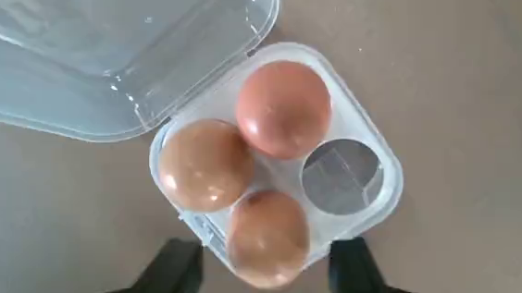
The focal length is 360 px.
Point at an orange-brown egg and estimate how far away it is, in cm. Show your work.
Pixel: (267, 244)
Opposite edges: (260, 288), (277, 191)
Size in the image = sqrt((277 - 260)^2 + (288 - 191)^2) = 98 px
True size ≈ 4.5 cm
Distance = focal length * true size / size in the image = 360 * 4.5 / 98 = 16.5 cm
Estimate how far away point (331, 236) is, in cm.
18.6
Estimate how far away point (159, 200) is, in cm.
21.6
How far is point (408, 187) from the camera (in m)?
0.21
